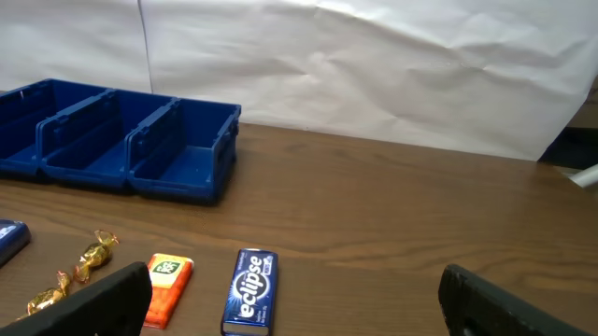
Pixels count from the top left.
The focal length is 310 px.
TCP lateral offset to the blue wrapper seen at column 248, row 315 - 3.9 cm to the left
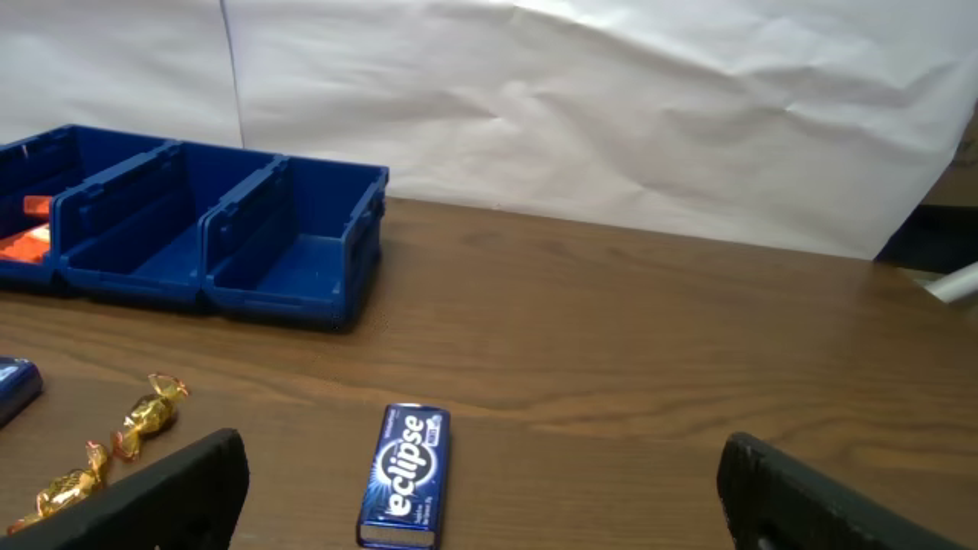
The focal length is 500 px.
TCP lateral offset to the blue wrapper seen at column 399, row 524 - 4.1 cm to the left
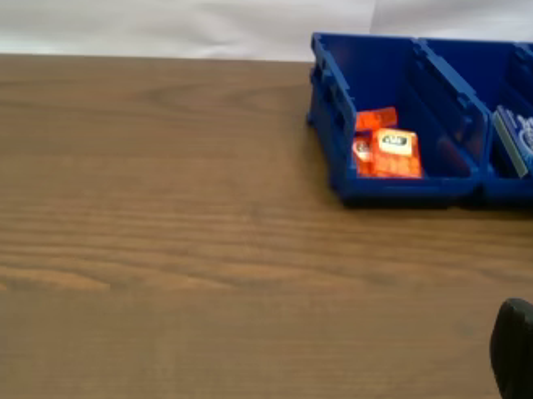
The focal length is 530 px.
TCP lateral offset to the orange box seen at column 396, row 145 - 11.2 cm to the right
